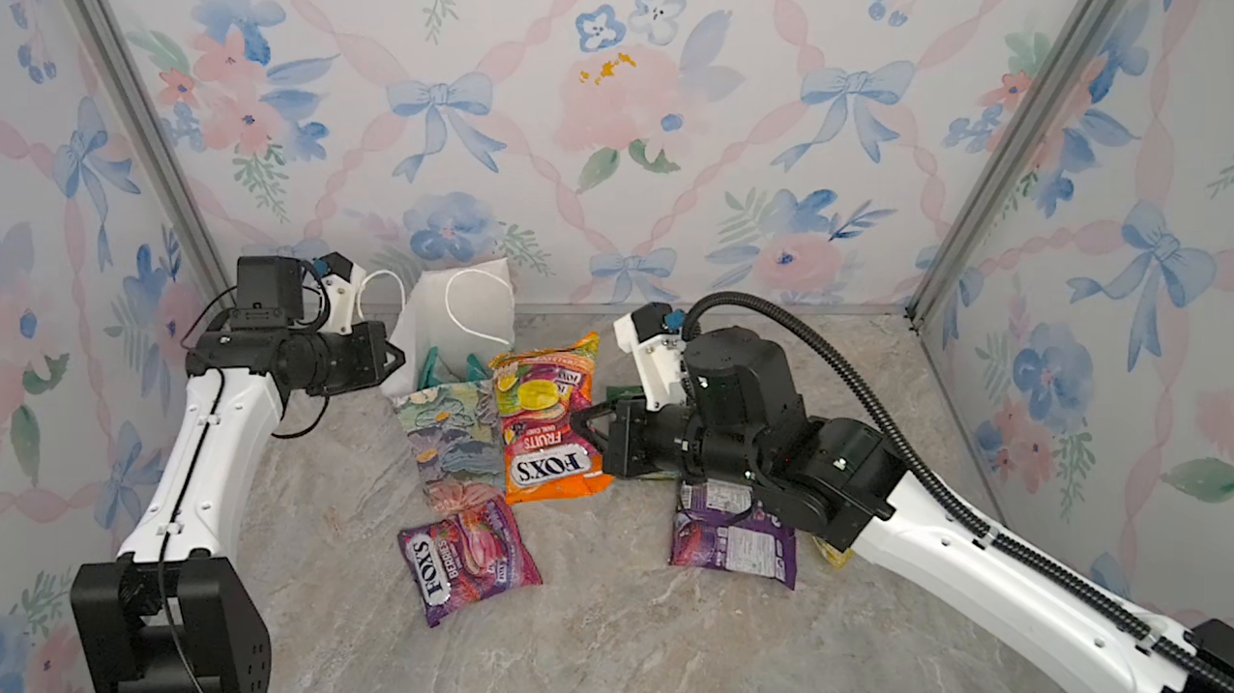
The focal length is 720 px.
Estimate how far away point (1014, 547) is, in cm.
45.5
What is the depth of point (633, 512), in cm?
99.4
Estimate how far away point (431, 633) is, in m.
0.885
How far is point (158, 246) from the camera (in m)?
1.059
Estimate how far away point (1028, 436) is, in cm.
101.1
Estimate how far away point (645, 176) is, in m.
1.072
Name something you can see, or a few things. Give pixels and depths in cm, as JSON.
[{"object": "purple Fox's candy bag", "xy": [462, 560], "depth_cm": 90.5}]
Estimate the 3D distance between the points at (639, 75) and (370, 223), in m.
0.462
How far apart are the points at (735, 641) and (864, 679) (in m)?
0.150
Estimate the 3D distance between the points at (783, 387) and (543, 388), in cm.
26.1
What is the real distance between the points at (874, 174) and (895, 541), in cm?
77.4
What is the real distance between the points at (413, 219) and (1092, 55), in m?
0.924
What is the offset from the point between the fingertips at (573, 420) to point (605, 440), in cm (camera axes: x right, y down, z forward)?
2.8, 1.7, -2.5
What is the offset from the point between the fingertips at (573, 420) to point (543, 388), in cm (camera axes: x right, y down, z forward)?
-3.0, -3.2, 1.7
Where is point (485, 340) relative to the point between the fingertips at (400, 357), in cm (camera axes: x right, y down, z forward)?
10.2, -1.8, -1.7
